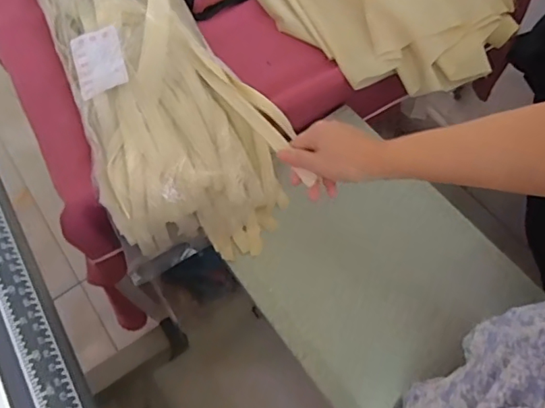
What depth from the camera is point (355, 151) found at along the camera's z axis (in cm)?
50.9

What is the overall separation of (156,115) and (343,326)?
0.337m

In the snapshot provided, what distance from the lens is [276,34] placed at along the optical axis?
0.732 metres

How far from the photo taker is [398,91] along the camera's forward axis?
29.83 inches

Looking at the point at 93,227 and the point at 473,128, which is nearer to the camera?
the point at 473,128

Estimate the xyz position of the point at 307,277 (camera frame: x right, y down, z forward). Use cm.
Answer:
(4.4, 8.7, 66.9)

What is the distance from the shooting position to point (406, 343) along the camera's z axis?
0.636 metres

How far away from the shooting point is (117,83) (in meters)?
0.644

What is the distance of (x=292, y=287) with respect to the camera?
66.0 cm

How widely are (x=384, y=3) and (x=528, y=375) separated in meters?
0.499

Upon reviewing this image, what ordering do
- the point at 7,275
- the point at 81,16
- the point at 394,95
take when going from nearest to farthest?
the point at 7,275, the point at 81,16, the point at 394,95

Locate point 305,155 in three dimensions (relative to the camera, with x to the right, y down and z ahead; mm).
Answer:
(35, -54, 544)

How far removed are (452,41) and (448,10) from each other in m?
0.045

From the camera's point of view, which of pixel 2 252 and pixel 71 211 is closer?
pixel 2 252

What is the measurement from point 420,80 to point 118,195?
41.4 cm

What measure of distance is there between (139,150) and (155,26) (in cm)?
19.7

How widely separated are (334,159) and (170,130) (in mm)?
207

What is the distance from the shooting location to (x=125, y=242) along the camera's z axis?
632 millimetres

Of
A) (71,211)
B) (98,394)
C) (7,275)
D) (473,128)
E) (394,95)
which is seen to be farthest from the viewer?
(98,394)

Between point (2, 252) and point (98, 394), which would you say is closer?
point (2, 252)

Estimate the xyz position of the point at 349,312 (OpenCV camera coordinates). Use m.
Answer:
(0.095, 0.128, 0.655)

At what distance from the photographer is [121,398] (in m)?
1.014

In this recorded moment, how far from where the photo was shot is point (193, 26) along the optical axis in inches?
27.71
